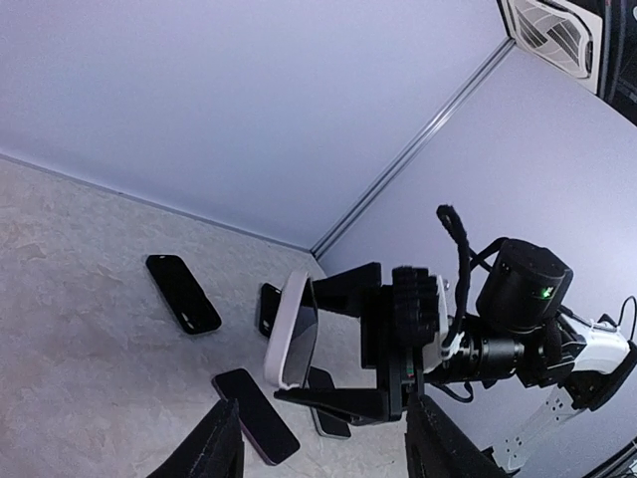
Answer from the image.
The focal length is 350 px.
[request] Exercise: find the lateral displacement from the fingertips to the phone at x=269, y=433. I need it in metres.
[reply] 0.068 m left
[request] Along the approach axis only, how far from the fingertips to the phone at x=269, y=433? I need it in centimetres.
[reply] 20.2 cm
